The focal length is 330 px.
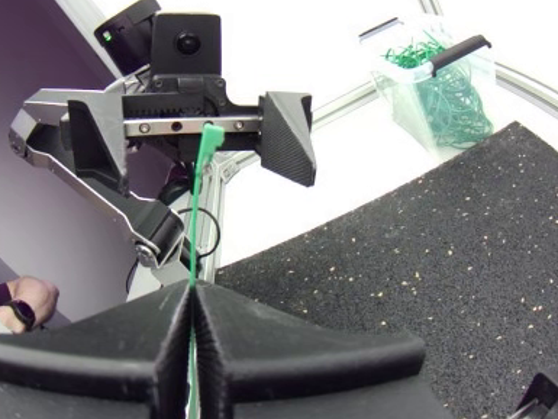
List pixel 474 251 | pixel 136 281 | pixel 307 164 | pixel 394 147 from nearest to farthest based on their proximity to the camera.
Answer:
1. pixel 307 164
2. pixel 474 251
3. pixel 394 147
4. pixel 136 281

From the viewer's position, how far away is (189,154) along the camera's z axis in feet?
0.668

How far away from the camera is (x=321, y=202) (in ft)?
1.911

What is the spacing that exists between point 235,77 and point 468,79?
53.7cm

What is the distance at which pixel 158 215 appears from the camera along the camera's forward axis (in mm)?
474

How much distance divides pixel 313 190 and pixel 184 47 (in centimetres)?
45.2

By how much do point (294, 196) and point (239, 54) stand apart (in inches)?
14.49

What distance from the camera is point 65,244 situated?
140.2cm

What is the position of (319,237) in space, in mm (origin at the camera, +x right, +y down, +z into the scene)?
(62, 41, 499)

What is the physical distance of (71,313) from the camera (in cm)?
130.3

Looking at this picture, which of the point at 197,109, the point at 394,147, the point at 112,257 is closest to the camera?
the point at 197,109

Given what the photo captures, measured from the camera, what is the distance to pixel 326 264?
452mm

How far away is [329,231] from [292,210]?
0.397 feet

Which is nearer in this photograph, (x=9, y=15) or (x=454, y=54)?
(x=454, y=54)

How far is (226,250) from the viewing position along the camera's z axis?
60.7 cm

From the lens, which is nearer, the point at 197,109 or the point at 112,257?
the point at 197,109

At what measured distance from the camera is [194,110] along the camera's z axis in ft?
0.637

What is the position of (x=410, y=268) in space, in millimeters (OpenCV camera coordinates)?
(165, 71, 378)

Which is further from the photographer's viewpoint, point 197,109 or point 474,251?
point 474,251

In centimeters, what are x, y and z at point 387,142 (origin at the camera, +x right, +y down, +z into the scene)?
(21.8, -12.5, 61.5)

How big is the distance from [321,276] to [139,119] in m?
0.332

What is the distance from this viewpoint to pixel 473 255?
1.123 ft

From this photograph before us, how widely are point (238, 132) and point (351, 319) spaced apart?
0.268 meters
